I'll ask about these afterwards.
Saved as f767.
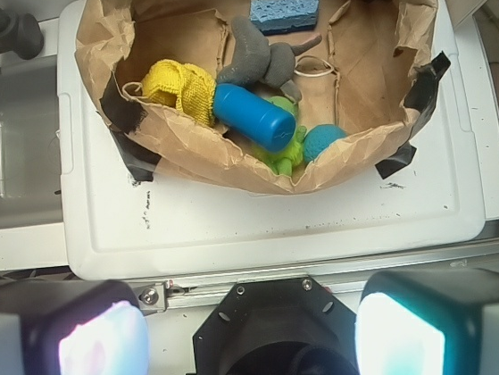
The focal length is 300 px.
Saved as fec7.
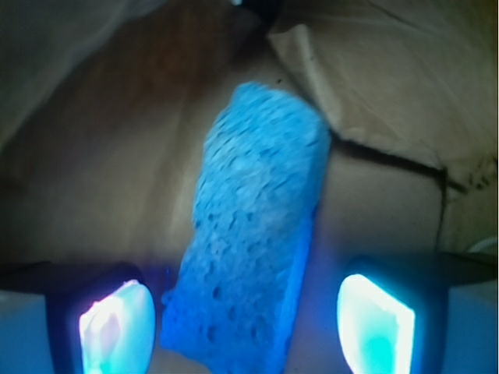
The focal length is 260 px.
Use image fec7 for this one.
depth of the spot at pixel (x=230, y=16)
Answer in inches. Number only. 3.7
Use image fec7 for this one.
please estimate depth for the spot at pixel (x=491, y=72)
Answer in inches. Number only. 2.9
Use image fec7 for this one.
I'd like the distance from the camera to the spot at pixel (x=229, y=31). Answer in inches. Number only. 3.7
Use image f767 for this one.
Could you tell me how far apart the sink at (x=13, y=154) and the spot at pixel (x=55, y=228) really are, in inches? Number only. 4.6
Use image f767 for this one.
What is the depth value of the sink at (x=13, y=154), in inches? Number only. 12.7
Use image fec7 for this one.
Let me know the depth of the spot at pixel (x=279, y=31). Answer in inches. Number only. 3.7
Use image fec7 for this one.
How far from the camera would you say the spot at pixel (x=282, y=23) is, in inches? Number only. 3.7
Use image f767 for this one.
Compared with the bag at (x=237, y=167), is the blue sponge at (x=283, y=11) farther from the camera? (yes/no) yes
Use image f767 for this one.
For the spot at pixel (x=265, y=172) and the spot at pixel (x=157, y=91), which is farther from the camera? spot at pixel (x=157, y=91)
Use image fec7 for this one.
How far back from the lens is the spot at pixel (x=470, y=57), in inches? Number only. 3.1
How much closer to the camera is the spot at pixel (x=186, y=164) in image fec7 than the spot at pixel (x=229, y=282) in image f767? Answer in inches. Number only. 7.1
